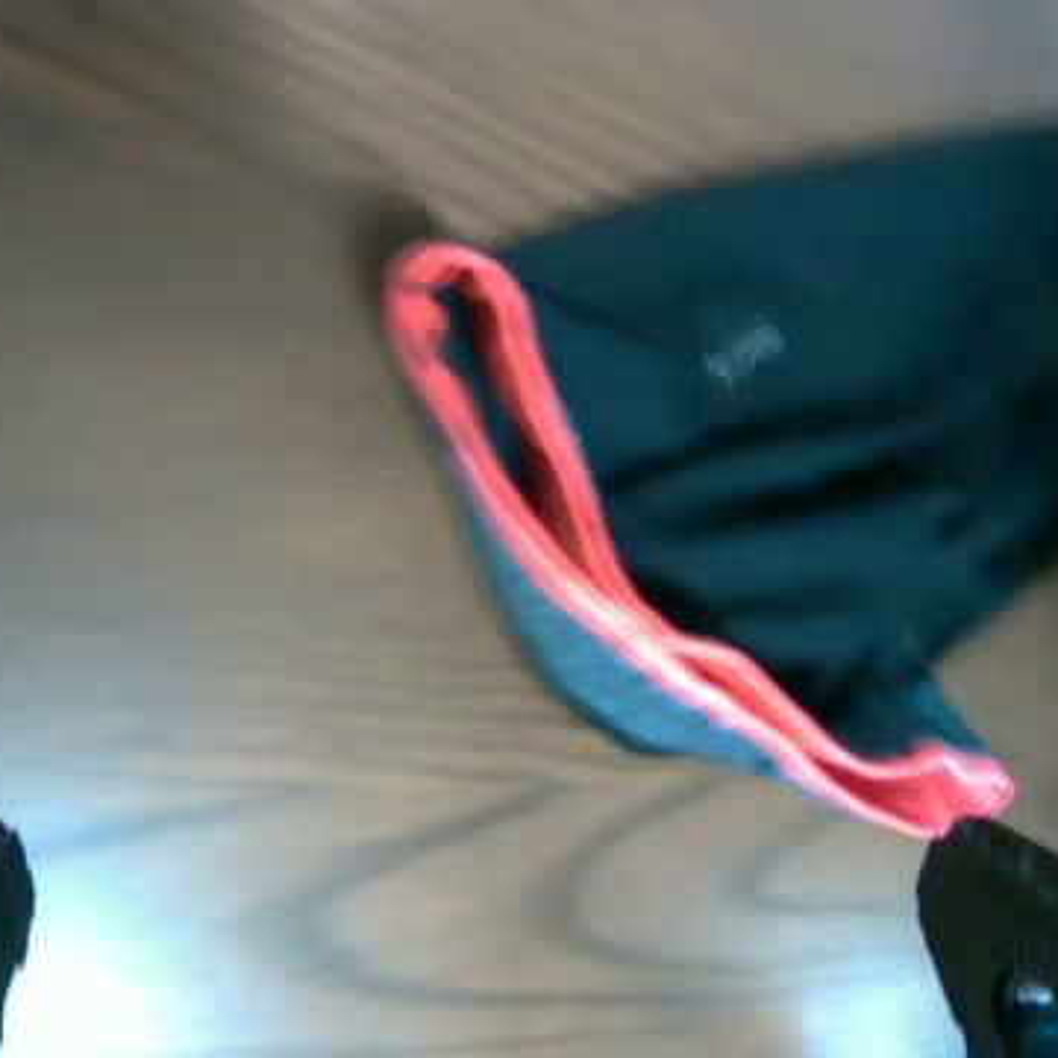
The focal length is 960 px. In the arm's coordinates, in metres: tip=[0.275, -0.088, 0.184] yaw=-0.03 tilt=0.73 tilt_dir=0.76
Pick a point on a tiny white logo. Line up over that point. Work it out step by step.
Tiny white logo: pixel (756, 348)
Spot straight below the gripper: (95, 672)
Gap right in the image ~ 0.249 m
Gap up in the image ~ 0.121 m
Image right, in the arm's axes = (cos(yaw), sin(yaw)) = (cos(-0.03), sin(-0.03)) = (1.000, -0.030)
Image up, in the arm's axes = (-sin(yaw), cos(yaw)) = (0.030, 1.000)
Move = gap right * image right + gap up * image up = 0.249 * (1.000, -0.030) + 0.121 * (0.030, 1.000) = (0.253, 0.114) m
Target = tip + move = (0.275, -0.088) + (0.253, 0.114) = (0.528, 0.026) m
Length of the move = sqrt(0.253**2 + 0.114**2) = 0.277 m
Lined up before the move (within 0.02 m)? 0.277 >= 0.02, so no
